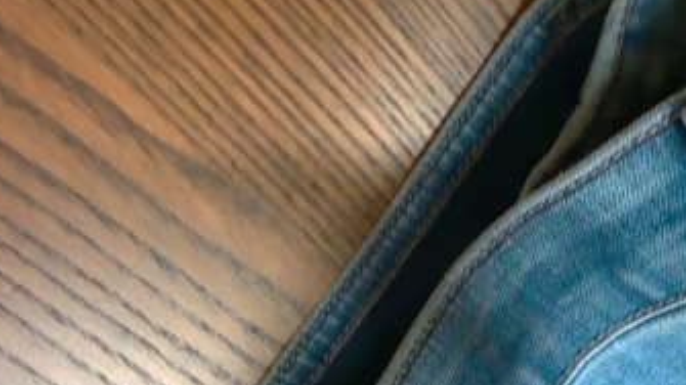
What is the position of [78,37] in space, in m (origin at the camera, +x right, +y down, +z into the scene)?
(-0.053, -0.031, 0.150)

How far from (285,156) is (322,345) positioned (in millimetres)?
44

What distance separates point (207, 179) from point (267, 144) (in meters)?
0.015

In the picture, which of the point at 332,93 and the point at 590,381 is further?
the point at 332,93

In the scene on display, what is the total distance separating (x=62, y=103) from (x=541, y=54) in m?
0.102

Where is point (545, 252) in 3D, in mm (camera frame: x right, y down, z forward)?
(38, 11, 121)

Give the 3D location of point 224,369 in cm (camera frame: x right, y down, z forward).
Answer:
(-2.8, 4.2, 16.2)

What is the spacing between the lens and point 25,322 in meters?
0.160

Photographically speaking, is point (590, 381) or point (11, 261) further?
point (11, 261)

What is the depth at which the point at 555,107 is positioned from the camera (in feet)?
0.472

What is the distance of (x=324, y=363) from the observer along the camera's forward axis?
15.8 cm

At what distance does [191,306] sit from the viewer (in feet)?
0.523

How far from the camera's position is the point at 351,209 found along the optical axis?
15.6 cm

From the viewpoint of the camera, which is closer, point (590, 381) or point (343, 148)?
point (590, 381)

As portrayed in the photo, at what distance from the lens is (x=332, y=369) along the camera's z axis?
6.21 inches

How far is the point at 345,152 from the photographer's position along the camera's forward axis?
0.155m

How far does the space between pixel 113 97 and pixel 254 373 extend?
69 mm

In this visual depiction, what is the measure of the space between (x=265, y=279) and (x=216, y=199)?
0.070 ft

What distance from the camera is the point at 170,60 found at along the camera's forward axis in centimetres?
15.1

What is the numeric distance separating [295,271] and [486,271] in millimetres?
51

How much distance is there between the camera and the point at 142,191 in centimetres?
15.6
